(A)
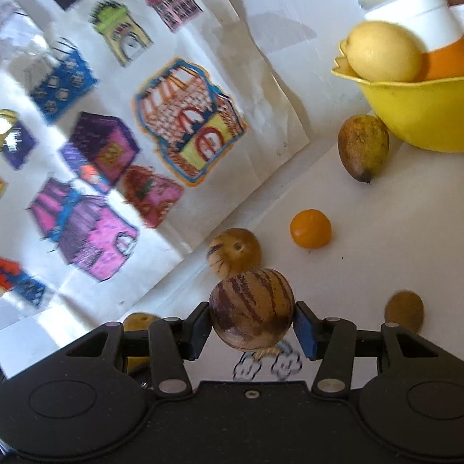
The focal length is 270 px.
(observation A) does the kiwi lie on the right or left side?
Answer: right
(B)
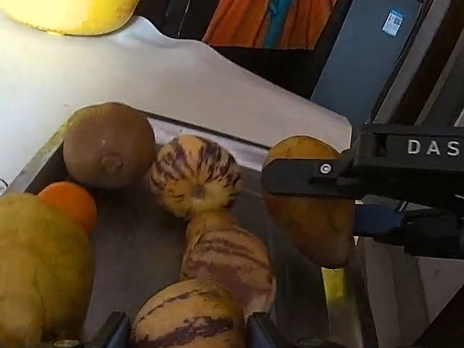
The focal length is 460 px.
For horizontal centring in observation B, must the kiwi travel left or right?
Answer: right
